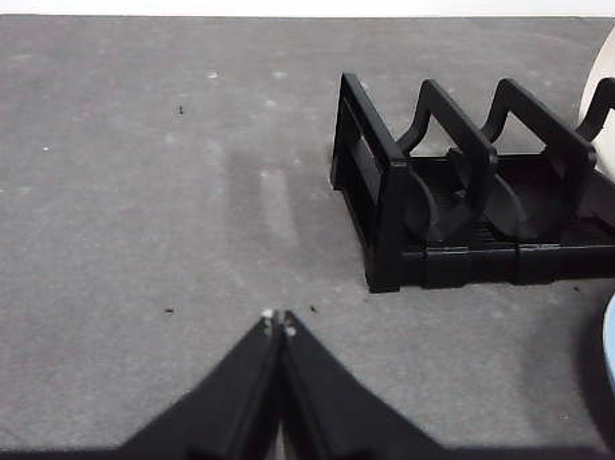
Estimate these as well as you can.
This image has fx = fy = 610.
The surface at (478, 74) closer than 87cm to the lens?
yes
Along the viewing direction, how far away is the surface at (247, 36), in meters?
Approximately 0.678m.
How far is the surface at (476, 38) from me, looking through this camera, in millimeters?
713mm.
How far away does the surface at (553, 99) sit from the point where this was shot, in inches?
22.6in.
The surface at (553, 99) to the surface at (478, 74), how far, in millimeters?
The distance is about 79mm.
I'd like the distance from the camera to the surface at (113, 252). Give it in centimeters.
The surface at (113, 252) sits about 33.5cm away.
